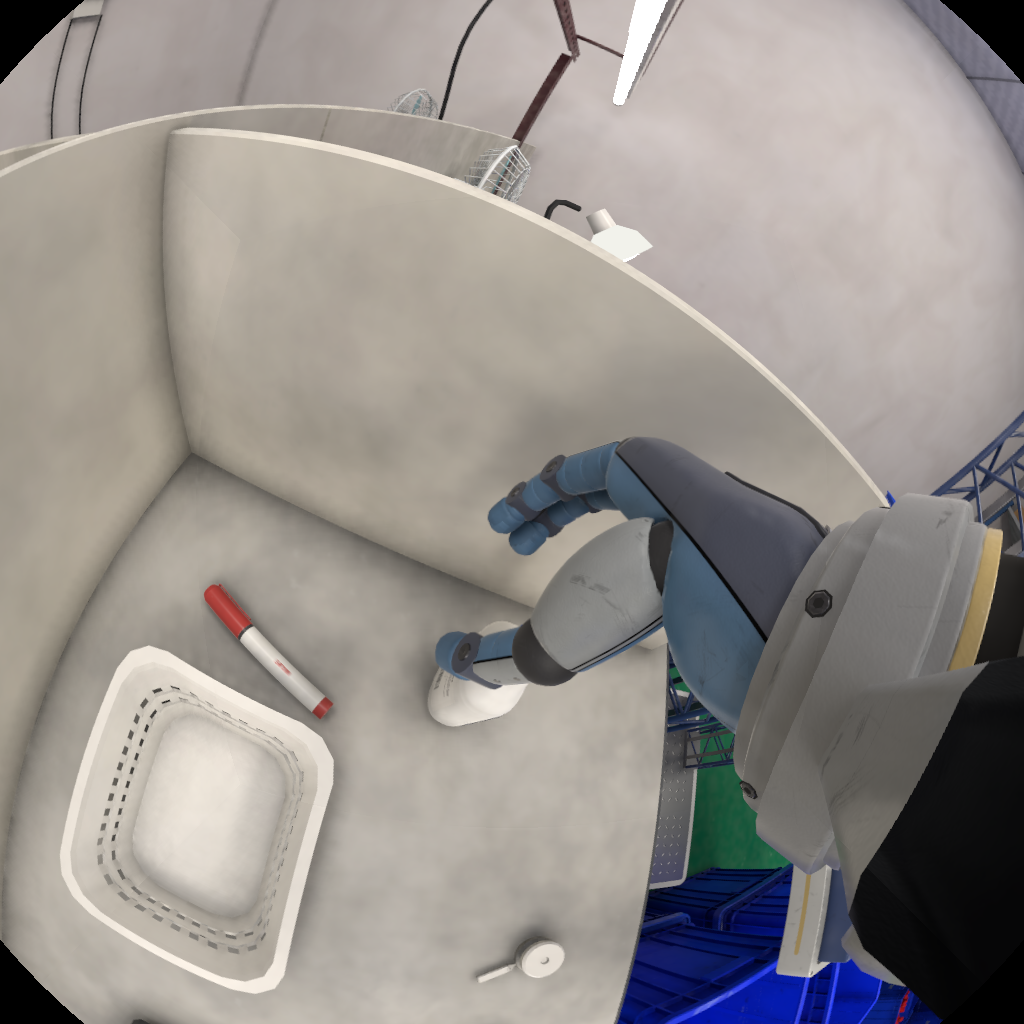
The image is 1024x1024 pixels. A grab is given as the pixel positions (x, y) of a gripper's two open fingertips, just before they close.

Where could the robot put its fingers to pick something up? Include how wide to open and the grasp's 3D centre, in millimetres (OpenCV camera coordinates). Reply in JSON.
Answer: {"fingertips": [[529, 919], [530, 987]], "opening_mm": 79, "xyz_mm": [15, 370, 187]}

